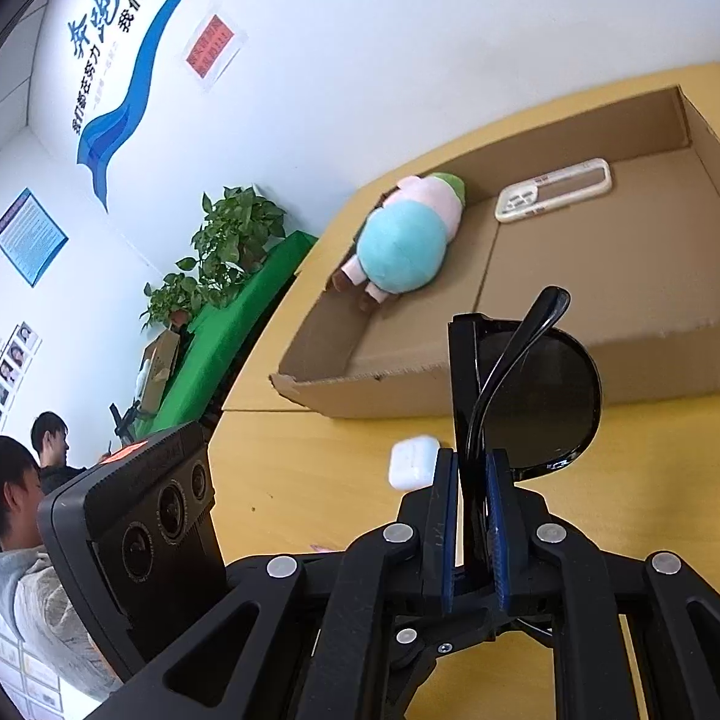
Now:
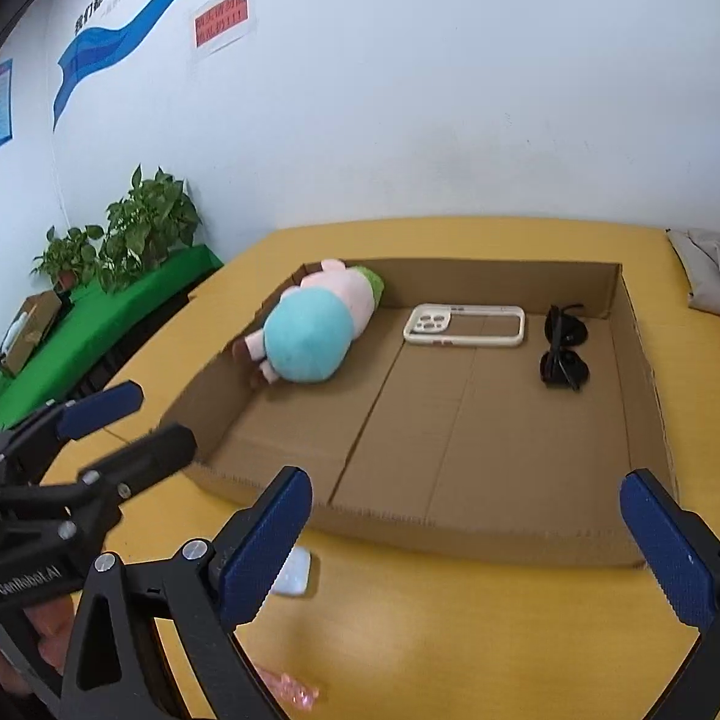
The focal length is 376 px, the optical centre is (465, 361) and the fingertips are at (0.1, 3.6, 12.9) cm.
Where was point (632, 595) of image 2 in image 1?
out of view
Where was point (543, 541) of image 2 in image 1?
[662, 341]
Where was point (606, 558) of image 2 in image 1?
out of view
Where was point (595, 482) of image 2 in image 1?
[713, 276]
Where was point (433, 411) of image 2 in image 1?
[540, 270]
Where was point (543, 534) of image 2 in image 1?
[660, 333]
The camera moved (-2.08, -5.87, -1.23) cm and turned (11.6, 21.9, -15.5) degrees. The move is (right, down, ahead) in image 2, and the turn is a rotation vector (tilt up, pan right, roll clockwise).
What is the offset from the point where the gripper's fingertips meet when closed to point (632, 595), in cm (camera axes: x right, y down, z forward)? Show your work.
In image 1: out of view, so can't triangulate
Estimated depth: about 21.5 cm
Right of the camera: about 12.1 cm
Down from the camera: about 17.0 cm
From the fingertips = (right, down, depth) - fingertips = (12.1, 17.0, 21.5) - (0.1, 3.6, 12.9) = (12.0, 13.4, 8.6) cm
Between the fingers? no
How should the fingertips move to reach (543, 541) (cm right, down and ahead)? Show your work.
In image 1: (662, 341)
Lens distortion: too large to triangulate
Estimated depth: about 19.5 cm
Right of the camera: about 4.5 cm
Down from the camera: about 10.4 cm
From the fingertips = (right, down, depth) - fingertips = (4.5, 10.4, 19.5) - (0.1, 3.6, 12.9) = (4.4, 6.8, 6.6) cm
Between the fingers? no
